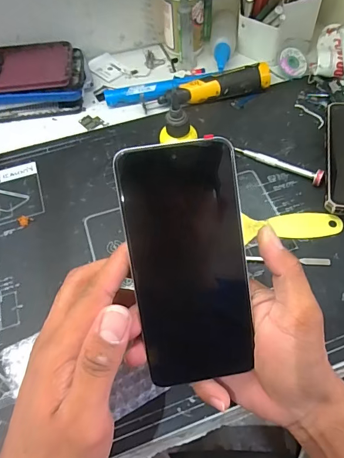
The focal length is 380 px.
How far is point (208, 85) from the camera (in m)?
0.466
